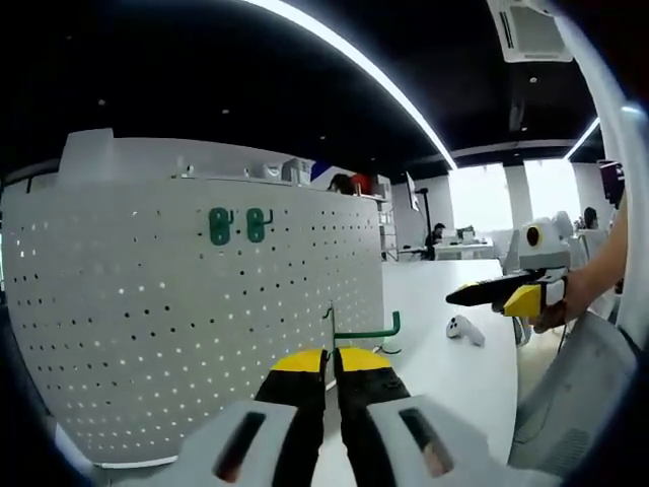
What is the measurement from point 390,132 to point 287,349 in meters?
3.950

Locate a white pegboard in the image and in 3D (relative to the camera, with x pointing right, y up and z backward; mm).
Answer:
[184, 304], at (-160, -64, -195)

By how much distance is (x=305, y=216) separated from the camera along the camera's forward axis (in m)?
0.335

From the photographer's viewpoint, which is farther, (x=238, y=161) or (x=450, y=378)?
(x=238, y=161)

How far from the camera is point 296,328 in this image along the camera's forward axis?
31.2 cm

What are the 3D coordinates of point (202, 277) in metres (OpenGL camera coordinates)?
(-0.143, -0.034, -0.214)

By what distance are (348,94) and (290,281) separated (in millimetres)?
2889

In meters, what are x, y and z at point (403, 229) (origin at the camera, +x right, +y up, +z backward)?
(1.854, 0.439, -5.020)

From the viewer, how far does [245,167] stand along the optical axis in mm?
2587

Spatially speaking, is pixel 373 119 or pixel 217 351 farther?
pixel 373 119

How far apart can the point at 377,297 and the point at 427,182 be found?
5.539 metres

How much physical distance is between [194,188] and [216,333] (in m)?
0.174

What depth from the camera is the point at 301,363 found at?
3.37 inches

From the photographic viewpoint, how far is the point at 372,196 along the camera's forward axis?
164.53 inches

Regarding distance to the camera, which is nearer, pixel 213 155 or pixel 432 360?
pixel 432 360

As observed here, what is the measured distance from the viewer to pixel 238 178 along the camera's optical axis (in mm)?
2271

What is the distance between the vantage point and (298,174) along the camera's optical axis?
2747 millimetres

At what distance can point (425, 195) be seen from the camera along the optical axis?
6.749 ft
